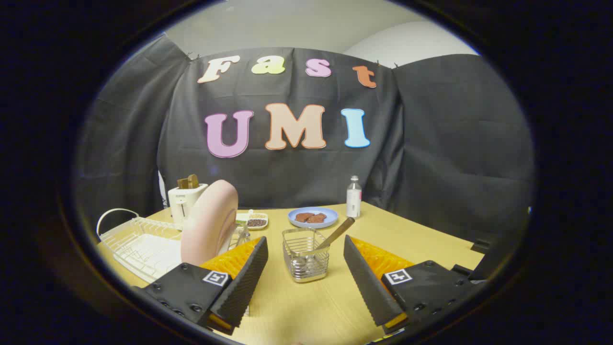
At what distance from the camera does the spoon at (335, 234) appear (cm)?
24.0
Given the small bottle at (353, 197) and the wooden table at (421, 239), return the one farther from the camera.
small bottle
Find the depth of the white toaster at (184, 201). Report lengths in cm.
37.4
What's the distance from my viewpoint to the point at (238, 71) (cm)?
70.9
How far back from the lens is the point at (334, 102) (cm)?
92.4
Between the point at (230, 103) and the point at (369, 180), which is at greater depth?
point at (369, 180)
